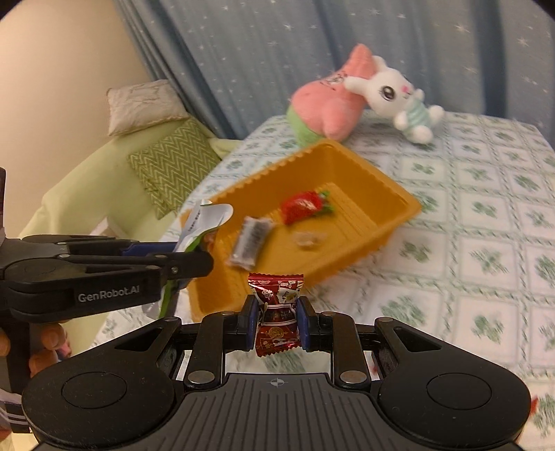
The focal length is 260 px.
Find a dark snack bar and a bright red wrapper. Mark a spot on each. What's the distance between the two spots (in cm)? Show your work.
Dark snack bar: at (251, 239), depth ~ 36.3 cm
Bright red wrapper: at (301, 205), depth ~ 36.4 cm
Difference in the image plane ~ 8.6 cm
Depth difference = 36.4 - 36.3 = 0.1 cm
Distance = sqrt(difference in the image plane**2 + depth difference**2) = sqrt(8.6**2 + 0.1**2) = 8.6 cm
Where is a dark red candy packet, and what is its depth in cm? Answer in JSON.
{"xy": [277, 312], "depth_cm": 13.2}
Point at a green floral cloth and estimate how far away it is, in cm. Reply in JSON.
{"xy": [486, 226], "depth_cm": 26.2}
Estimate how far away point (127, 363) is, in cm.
5.6
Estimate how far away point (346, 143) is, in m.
0.50
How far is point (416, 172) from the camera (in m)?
0.37
